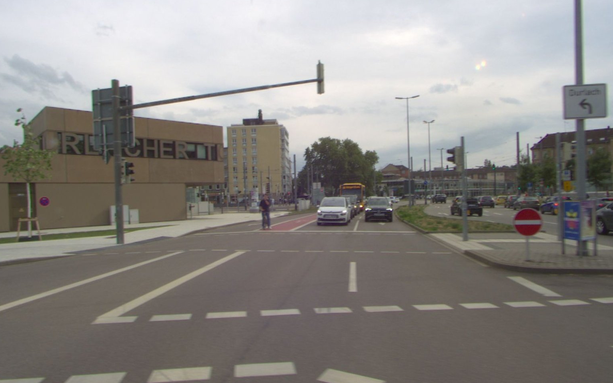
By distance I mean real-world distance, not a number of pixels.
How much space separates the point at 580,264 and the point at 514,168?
6016cm

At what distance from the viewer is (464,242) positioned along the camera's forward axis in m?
13.5

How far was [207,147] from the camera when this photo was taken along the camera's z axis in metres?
32.6

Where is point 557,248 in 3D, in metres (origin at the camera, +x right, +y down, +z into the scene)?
(7.21, 1.60, 11.44)

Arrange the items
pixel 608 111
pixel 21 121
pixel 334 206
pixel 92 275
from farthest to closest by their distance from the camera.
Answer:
pixel 334 206
pixel 21 121
pixel 608 111
pixel 92 275

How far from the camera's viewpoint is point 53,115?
24806 millimetres

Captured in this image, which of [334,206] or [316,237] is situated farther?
[334,206]

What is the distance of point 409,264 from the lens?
29.9 feet

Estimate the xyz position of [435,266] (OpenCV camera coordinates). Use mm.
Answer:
(2874, 1613, 8812)

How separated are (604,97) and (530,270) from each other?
436 cm

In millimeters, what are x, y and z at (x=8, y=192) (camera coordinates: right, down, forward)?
(-17861, 85, 23030)

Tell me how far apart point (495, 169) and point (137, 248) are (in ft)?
200

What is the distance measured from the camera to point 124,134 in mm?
15631

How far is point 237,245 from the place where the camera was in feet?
42.1

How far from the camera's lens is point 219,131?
33165 millimetres

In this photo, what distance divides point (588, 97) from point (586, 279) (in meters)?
4.27

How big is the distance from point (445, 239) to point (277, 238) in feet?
20.5

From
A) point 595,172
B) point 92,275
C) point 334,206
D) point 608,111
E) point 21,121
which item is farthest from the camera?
point 595,172

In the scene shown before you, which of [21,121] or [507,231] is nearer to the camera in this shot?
[507,231]

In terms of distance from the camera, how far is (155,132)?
29342 mm

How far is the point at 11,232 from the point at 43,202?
2917 mm

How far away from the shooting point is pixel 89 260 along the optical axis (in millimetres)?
10298

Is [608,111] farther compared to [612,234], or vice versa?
[612,234]
